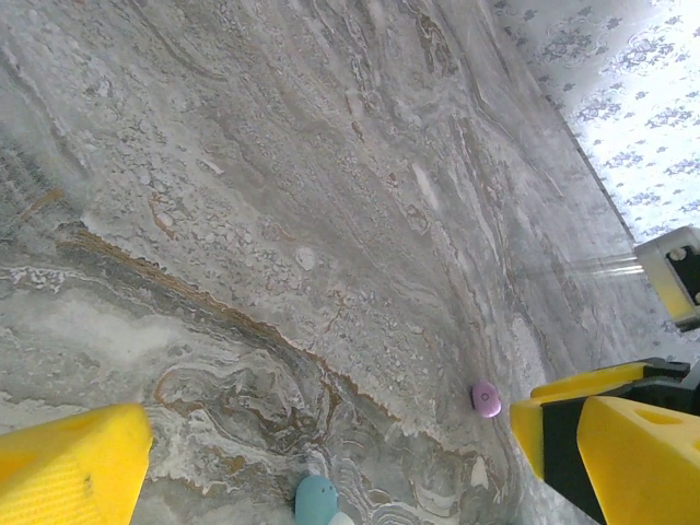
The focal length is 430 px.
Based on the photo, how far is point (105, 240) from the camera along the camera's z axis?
0.13 metres

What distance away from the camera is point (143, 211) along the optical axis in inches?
5.50

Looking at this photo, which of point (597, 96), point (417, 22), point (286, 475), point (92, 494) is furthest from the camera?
point (597, 96)

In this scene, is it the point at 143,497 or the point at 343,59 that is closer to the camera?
the point at 143,497

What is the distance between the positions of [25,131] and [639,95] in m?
0.62

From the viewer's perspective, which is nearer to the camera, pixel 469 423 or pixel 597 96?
pixel 469 423

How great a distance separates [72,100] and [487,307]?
10.34 inches

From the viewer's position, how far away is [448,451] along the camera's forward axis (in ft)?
0.79

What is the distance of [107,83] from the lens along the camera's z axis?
0.14 m

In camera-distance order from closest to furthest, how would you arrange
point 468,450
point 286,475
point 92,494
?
1. point 92,494
2. point 286,475
3. point 468,450

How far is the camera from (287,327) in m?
0.17

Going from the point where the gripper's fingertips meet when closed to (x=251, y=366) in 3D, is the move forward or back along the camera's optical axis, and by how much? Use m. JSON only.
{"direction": "forward", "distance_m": 0.066}

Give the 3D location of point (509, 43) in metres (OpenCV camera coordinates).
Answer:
(0.157, -0.224, 0.433)

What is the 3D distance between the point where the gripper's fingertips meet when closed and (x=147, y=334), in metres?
0.08

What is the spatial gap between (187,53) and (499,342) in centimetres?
26.2

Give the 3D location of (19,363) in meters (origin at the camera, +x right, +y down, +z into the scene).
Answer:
(-0.087, 0.026, 0.110)

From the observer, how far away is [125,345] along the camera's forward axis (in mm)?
129

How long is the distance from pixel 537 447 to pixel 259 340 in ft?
0.46

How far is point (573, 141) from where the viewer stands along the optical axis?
0.59 metres

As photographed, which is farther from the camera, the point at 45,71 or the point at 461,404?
the point at 461,404

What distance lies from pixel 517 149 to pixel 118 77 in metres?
0.35

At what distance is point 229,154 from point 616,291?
1.974 feet

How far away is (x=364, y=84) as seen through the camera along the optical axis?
0.789 ft

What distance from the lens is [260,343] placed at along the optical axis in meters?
0.16

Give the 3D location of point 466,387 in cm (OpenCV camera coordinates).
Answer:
(6.9, 7.7, 26.6)

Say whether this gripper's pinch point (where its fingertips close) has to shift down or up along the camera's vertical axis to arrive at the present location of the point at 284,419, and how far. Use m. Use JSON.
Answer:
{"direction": "down", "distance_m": 0.025}

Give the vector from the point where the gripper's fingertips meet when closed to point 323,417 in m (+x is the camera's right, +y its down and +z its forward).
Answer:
(-0.015, 0.030, 0.087)
